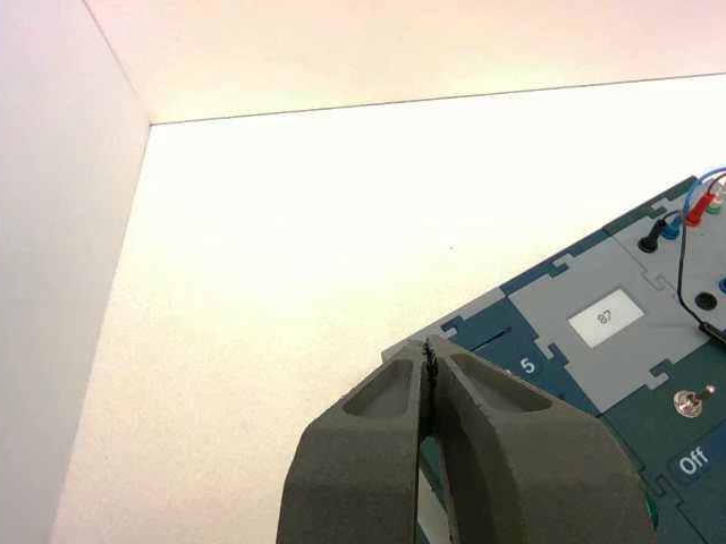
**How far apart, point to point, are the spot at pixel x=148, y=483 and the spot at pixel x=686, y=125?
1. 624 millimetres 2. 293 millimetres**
1. 624 millimetres

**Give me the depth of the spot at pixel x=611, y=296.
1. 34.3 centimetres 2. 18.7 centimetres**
1. 34.3 centimetres

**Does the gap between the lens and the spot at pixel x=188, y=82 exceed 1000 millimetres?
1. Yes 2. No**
2. No

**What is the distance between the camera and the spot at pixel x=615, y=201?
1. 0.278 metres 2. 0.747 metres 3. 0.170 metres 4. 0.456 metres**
4. 0.456 metres

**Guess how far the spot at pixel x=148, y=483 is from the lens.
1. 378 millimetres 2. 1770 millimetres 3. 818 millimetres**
1. 378 millimetres

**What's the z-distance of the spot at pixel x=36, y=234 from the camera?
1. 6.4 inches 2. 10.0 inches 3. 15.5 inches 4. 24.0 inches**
3. 15.5 inches

